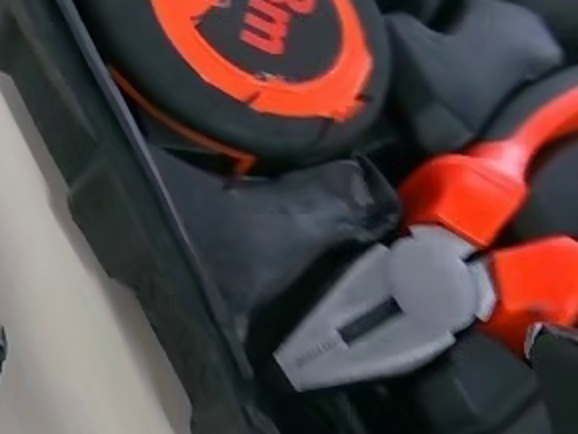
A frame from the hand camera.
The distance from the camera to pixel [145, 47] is 14 cm.
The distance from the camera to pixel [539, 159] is 18 cm.
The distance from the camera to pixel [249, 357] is 14 cm.
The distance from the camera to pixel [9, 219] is 13 cm.
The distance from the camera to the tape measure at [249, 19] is 15 cm.
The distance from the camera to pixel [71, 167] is 14 cm.
